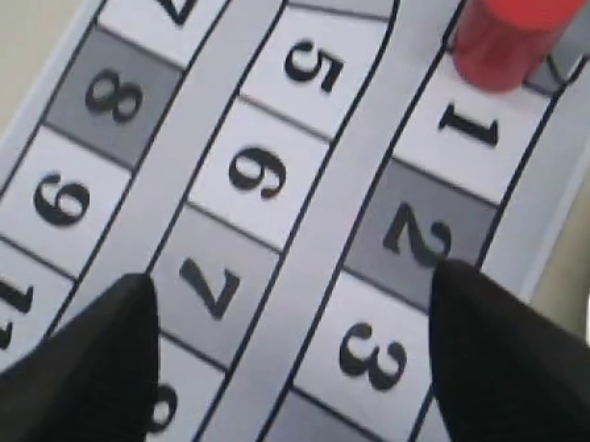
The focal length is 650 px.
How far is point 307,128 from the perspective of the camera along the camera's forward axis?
0.258 m

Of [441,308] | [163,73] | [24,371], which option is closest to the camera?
[24,371]

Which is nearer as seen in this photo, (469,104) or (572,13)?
(572,13)

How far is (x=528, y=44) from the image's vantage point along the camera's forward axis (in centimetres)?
21.2

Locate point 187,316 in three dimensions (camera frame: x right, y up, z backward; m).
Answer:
(-0.041, -0.036, -0.250)

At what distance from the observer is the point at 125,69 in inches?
10.50

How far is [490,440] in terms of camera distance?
93 mm

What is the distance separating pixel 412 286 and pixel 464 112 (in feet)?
0.232

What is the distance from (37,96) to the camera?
0.267 metres

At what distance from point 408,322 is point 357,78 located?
0.319 feet

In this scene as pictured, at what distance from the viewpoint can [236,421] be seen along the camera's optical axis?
24.3cm

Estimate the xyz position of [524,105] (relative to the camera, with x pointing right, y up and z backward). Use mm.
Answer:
(89, 45, -253)

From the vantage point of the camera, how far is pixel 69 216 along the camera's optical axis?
10.20 inches

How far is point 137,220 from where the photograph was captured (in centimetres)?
25.7

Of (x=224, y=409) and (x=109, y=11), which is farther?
(x=109, y=11)

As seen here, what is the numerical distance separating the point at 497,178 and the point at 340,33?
3.34 inches

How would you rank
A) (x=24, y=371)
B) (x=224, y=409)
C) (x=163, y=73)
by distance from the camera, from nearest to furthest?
(x=24, y=371) → (x=224, y=409) → (x=163, y=73)

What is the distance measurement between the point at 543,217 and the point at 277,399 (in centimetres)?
11.8

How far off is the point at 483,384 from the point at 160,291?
17.6 cm

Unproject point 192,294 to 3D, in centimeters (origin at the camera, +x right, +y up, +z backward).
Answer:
(-3.9, -2.8, -25.1)

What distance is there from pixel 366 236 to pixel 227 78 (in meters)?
0.086

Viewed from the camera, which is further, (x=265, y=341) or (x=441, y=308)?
(x=265, y=341)

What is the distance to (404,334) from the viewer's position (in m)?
0.243
